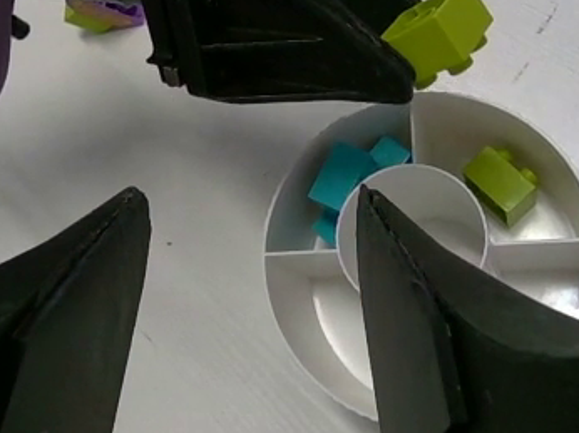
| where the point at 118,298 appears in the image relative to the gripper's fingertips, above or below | Below. |
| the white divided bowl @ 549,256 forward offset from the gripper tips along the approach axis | 5.3 centimeters. |
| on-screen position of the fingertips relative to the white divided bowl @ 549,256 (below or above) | Above. |
